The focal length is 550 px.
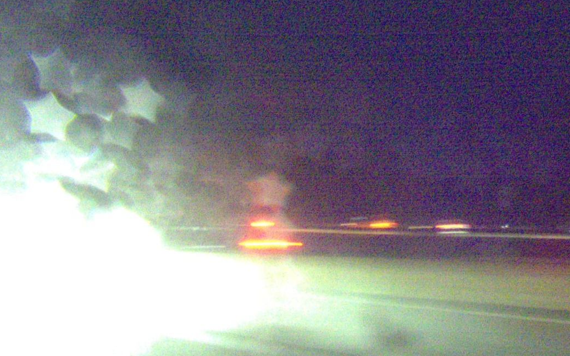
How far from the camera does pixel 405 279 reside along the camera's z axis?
456 inches

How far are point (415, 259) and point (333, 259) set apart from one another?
220 centimetres

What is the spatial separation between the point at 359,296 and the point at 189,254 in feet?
23.1

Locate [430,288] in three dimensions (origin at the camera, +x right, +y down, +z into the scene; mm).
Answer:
(3007, 2224, 11070)

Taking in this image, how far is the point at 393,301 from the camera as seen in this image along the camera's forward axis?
433 inches

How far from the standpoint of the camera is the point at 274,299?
552 inches

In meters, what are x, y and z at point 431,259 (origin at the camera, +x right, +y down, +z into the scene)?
(3.77, 2.04, 13.88)

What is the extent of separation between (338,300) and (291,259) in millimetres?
2549

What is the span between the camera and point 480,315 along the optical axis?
31.3 ft

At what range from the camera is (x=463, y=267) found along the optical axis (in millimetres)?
10691

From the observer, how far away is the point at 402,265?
11708mm

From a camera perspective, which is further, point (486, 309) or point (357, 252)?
point (357, 252)

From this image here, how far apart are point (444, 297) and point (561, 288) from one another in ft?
7.17

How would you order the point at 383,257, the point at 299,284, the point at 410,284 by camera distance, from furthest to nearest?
the point at 383,257 > the point at 299,284 > the point at 410,284

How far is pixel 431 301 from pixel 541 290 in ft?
6.96

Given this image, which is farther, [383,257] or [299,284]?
[383,257]

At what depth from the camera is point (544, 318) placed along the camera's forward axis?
8.60m

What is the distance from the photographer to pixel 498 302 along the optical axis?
9991 mm

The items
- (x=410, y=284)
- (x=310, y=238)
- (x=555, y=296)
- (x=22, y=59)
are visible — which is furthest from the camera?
(x=310, y=238)

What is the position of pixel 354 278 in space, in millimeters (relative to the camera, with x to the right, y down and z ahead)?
(1618, 2272, 12521)

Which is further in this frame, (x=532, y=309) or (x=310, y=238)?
(x=310, y=238)

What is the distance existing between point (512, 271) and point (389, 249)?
493 centimetres

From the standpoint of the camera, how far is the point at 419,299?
36.2ft
